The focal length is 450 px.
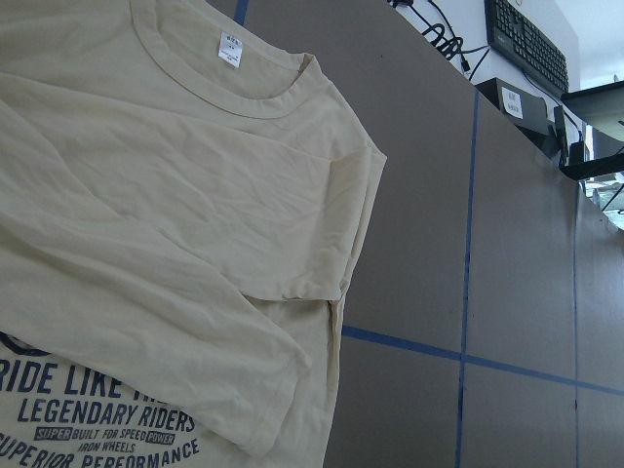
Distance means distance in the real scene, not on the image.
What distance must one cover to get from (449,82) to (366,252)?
314 mm

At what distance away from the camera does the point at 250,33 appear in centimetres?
40.2

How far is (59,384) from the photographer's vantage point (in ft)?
0.877

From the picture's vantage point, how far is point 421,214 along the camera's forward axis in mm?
549

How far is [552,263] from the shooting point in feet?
2.662

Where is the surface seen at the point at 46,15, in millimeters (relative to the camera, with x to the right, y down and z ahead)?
(-170, -142, 288)

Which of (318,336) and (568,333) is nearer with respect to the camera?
(318,336)

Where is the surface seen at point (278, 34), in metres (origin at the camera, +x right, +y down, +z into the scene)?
(-0.032, -0.189, 0.425)

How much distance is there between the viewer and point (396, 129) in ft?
1.755

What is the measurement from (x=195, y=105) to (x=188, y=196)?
7.4 centimetres

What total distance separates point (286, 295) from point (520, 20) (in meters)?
1.037

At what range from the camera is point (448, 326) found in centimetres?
55.9

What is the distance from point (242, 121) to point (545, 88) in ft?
3.467

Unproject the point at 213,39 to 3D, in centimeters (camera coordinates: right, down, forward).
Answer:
(-8.2, -16.3, 37.4)

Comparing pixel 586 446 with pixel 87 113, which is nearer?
pixel 87 113

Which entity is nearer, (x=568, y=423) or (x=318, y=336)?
(x=318, y=336)

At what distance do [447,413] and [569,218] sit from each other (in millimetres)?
565

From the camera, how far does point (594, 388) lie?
34.97 inches

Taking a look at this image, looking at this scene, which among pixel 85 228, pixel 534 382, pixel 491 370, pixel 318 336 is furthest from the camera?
pixel 534 382

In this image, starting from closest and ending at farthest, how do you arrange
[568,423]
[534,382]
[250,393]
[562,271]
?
[250,393], [534,382], [568,423], [562,271]

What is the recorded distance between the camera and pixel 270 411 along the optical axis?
1.174 feet

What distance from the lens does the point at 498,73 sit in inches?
38.81

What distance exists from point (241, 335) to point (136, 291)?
9.0cm
